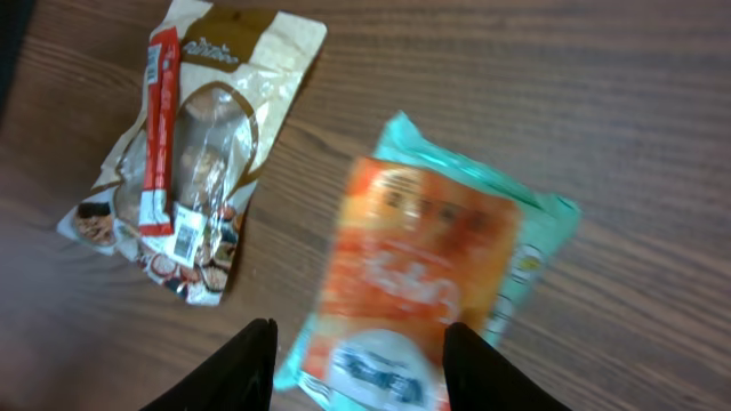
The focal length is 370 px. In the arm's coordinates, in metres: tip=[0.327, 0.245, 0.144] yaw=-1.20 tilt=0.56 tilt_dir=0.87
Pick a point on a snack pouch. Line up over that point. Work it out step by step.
Snack pouch: at (363, 360)
Going straight down, the gripper lands at: (381, 320)
Offset right in the image ≈ -0.006 m
Offset up in the image ≈ -0.014 m
Image right, in the arm's axes = (cos(yaw), sin(yaw)) = (cos(-1.20), sin(-1.20)) = (0.362, -0.932)
Image up, in the arm's axes = (-sin(yaw), cos(yaw)) = (0.932, 0.362)
Move = offset right × image right + offset up × image up = -0.006 × (0.362, -0.932) + (-0.014) × (0.932, 0.362) = (-0.015, 0.001) m
Target = tip + move = (0.327, 0.245) + (-0.015, 0.001) = (0.312, 0.246) m
Distance to move = √((-0.015)² + 0.001²) = 0.015 m
Lined up before moving (within 0.02 m)? 0.015 < 0.02, so yes
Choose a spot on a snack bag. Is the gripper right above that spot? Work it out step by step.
Snack bag: at (247, 49)
Going straight down, the gripper lands at: (381, 320)
Offset right in the image ≈ -0.132 m
Offset up in the image ≈ 0.160 m
Image right, in the arm's axes = (cos(yaw), sin(yaw)) = (cos(-1.20), sin(-1.20)) = (0.362, -0.932)
Image up, in the arm's axes = (-sin(yaw), cos(yaw)) = (0.932, 0.362)
Move = offset right × image right + offset up × image up = -0.132 × (0.362, -0.932) + 0.160 × (0.932, 0.362) = (0.101, 0.181) m
Target = tip + move = (0.327, 0.245) + (0.101, 0.181) = (0.428, 0.426) m
Distance to move = √(0.101² + 0.181²) = 0.207 m
Lined up (within 0.02 m)? 0.207 ≥ 0.02, so no
